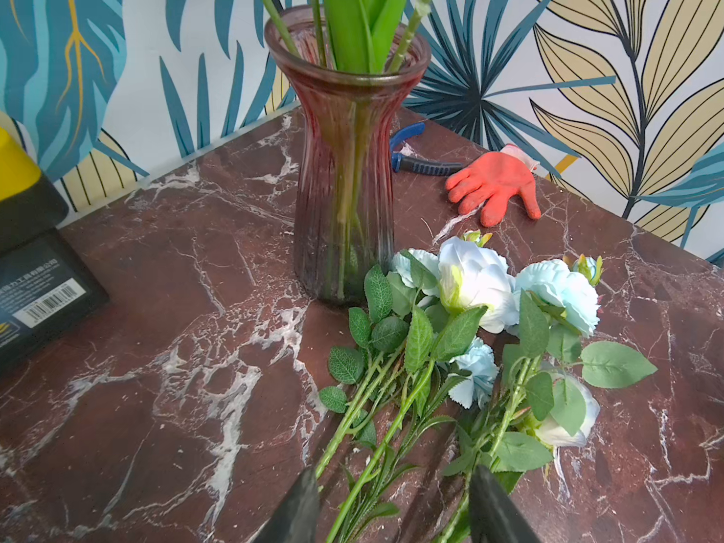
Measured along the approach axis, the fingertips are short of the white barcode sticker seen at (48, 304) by 0.166 metres.
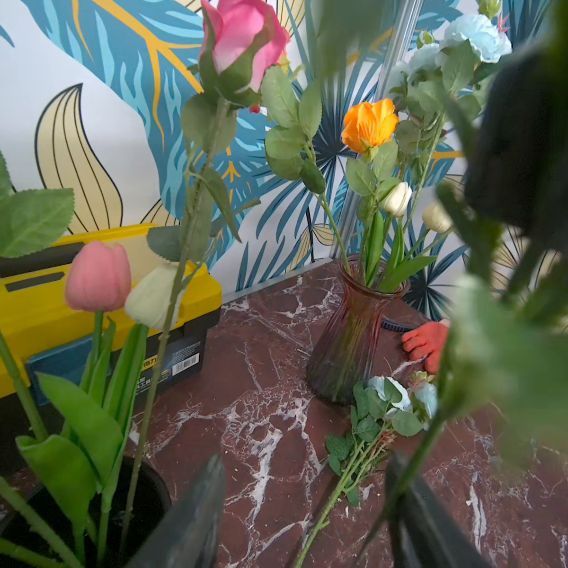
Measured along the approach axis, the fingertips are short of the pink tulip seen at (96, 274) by 0.125 metres.
